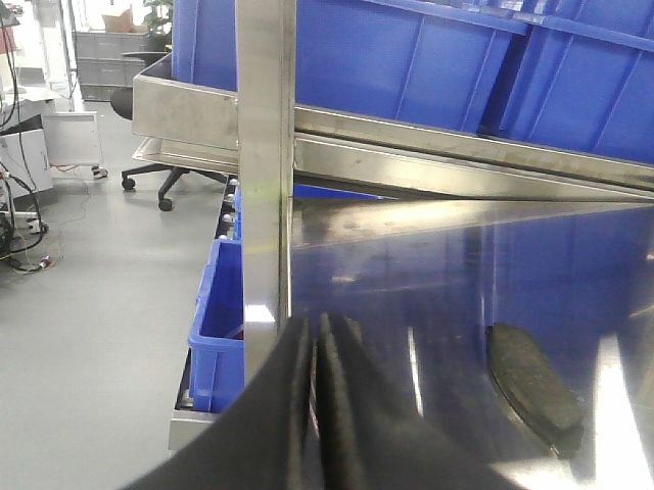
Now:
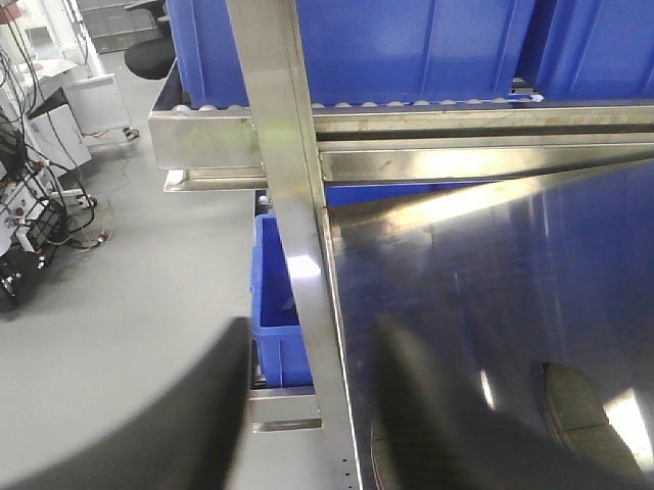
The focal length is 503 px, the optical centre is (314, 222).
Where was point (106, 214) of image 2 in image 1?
[55, 242]
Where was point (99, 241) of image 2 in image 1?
[40, 266]
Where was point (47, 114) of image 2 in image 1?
[19, 134]
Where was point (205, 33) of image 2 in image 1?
[206, 15]
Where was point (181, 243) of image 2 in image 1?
[127, 279]
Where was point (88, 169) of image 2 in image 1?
[46, 198]
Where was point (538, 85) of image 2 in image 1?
[500, 130]
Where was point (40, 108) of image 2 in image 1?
[13, 128]
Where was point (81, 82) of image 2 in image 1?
[61, 113]
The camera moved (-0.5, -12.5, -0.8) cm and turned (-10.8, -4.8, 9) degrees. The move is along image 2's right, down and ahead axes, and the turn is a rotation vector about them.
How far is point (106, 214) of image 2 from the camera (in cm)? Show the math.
Same point in image 1: (55, 242)
Lens distortion: small
With the camera's turn undone = (55, 242) rotated by (10.8, 4.8, -9) degrees = (104, 184)
Parallax in y = 184 - 214 = -30 px
Pixels from centre = 184 - 222 = -38 px
Depth = (focal length * move down - pixels from centre * move ahead) / parallax = (503 * (-12.5) - (-38) * (-0.8)) / (-30) = (-6287.5 - 30.4) / (-30) = -6317.9 / (-30) = 210.6 cm
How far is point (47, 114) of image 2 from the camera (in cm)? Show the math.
Same point in image 1: (19, 134)
Lens distortion: small
With the camera's turn undone = (19, 134) rotated by (10.8, 4.8, -9) degrees = (45, 84)
Parallax in y = 84 - 114 = -30 px
Pixels from centre = 84 - 222 = -138 px
Depth = (focal length * move down - pixels from centre * move ahead) / parallax = (503 * (-12.5) - (-138) * (-0.8)) / (-30) = (-6287.5 - 110.4) / (-30) = -6397.9 / (-30) = 213.3 cm
